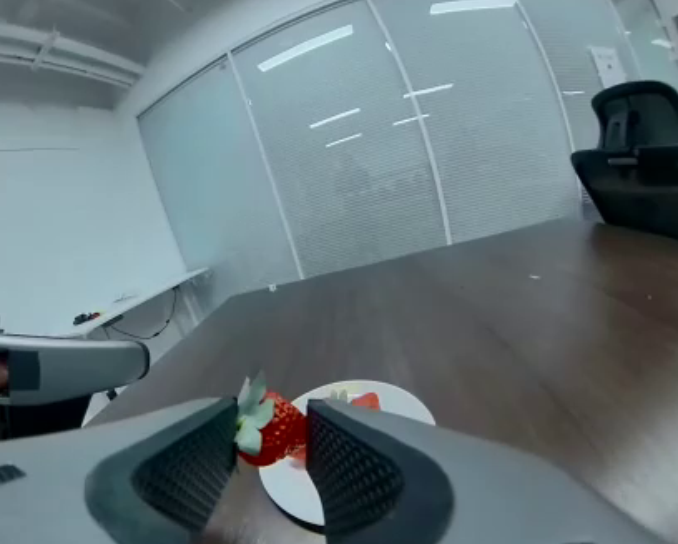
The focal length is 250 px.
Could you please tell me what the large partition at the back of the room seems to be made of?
It seems to be made of glass panels in pale frames.

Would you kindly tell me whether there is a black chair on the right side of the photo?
Yes, there is.

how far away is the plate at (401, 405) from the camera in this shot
0.22m.

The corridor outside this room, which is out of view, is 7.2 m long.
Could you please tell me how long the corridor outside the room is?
7.2 m

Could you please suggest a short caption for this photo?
Gripper holding a strawberry

